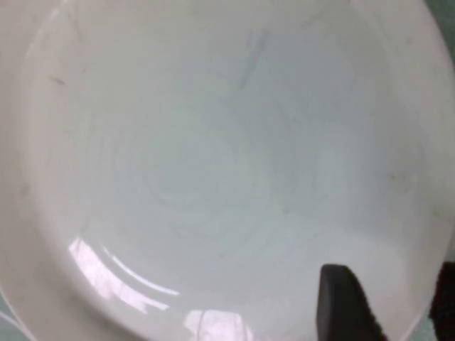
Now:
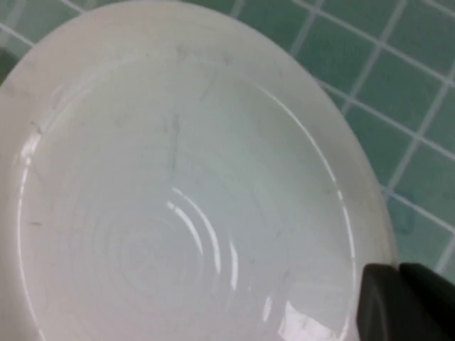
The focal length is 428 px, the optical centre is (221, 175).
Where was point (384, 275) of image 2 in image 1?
on the gripper
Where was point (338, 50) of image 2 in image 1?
out of view
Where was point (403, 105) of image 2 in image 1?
out of view
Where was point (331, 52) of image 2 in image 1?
out of view
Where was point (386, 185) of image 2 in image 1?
out of view
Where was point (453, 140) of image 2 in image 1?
out of view
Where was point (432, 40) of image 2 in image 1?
out of view
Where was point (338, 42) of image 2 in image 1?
out of view
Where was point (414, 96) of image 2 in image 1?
out of view
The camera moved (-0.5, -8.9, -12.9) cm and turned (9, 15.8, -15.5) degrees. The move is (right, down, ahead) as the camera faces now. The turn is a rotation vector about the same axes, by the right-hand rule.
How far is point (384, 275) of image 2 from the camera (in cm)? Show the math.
Match in image 1: it moves with the camera, so can't triangulate
Depth by eye ≈ 10.4 cm
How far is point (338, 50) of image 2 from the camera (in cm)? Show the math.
Match in image 1: out of view, so can't triangulate
Depth by eye ≈ 30.7 cm
